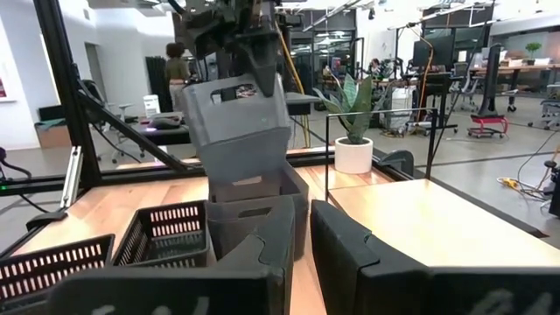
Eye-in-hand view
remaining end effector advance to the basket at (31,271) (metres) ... 0.193
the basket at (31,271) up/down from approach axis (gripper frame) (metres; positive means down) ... 0.208
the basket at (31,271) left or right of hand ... left
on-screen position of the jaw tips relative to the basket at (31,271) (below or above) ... above
